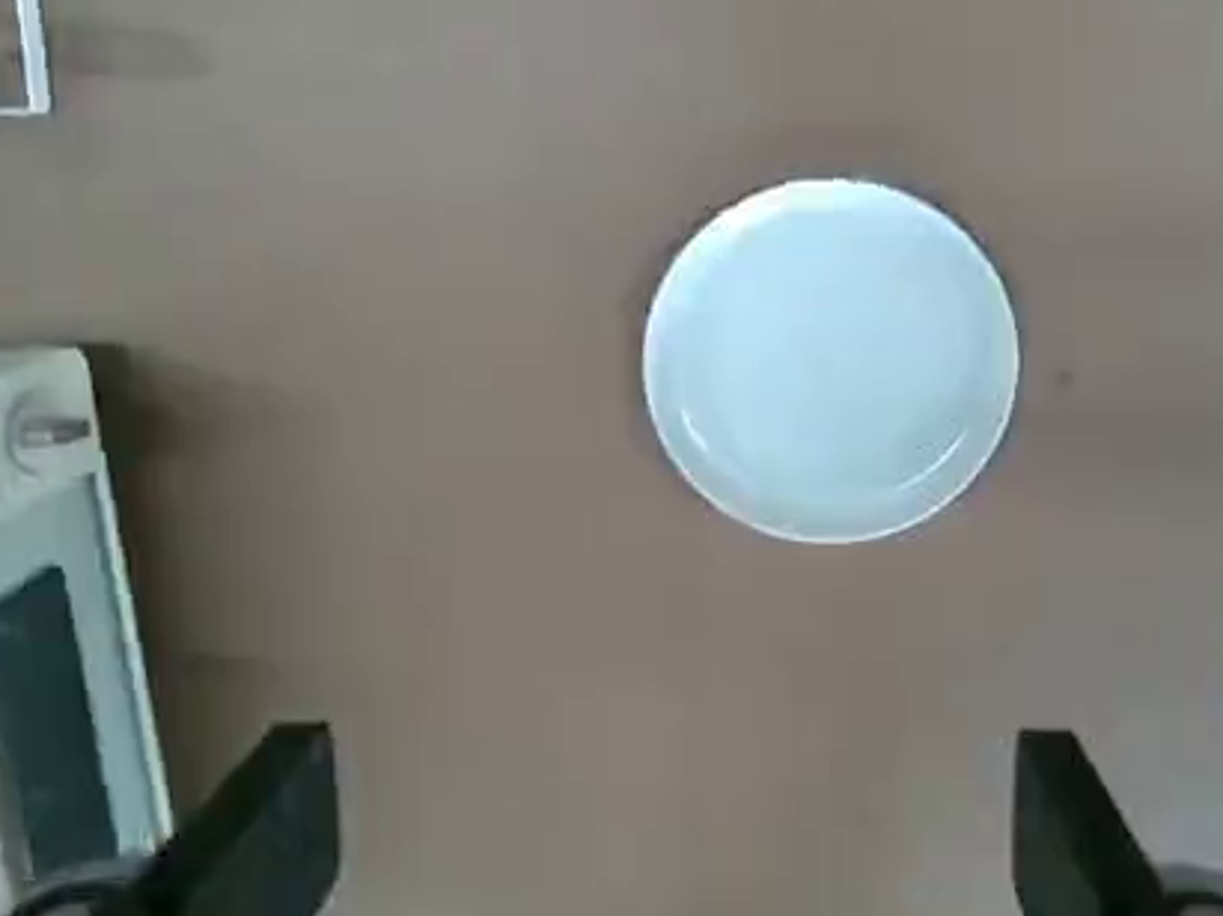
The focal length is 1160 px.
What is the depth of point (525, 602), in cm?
62.9
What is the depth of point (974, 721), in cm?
63.6
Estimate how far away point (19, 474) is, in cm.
52.0
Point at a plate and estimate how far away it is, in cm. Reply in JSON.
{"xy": [834, 358], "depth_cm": 58.1}
